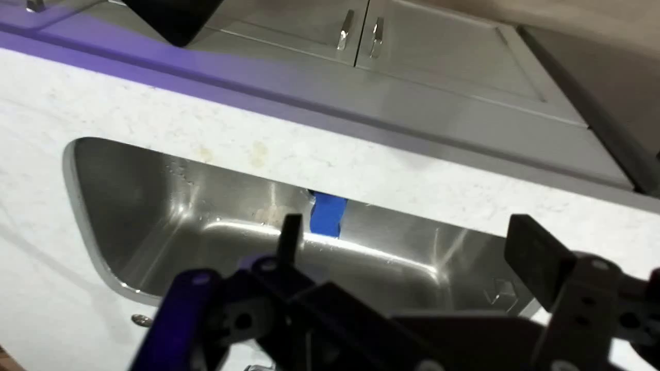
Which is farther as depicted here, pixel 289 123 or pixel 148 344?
pixel 289 123

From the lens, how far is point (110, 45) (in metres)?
0.525

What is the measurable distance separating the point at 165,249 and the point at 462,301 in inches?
26.38

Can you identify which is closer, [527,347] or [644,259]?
[527,347]

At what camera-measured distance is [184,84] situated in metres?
0.457

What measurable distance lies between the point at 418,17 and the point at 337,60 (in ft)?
1.651

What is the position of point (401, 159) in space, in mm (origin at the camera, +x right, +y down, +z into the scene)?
(83, -33, 459)

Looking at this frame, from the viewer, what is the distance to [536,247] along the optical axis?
0.447 ft

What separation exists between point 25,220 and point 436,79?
2.445ft

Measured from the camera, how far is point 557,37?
1.159 m

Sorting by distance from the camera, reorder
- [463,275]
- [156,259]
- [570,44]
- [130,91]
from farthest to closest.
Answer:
[570,44], [463,275], [156,259], [130,91]

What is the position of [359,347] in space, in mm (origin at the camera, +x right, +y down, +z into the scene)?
(5, 33, 77)

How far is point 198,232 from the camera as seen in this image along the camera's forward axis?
87.7 centimetres

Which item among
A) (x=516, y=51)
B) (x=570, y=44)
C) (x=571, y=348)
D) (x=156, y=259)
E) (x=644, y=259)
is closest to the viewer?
(x=571, y=348)

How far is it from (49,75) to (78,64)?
0.132 feet

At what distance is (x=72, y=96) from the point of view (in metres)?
0.455

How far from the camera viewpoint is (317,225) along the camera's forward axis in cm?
87.5

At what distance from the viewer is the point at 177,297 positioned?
0.101 meters

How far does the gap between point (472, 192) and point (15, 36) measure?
58.3 cm

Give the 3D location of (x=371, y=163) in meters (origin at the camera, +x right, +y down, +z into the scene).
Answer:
(0.047, -0.029, 0.468)

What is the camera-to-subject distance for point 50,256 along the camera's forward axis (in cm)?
68.1

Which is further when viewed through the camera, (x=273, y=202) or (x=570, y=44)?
(x=570, y=44)

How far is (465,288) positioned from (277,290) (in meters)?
0.842
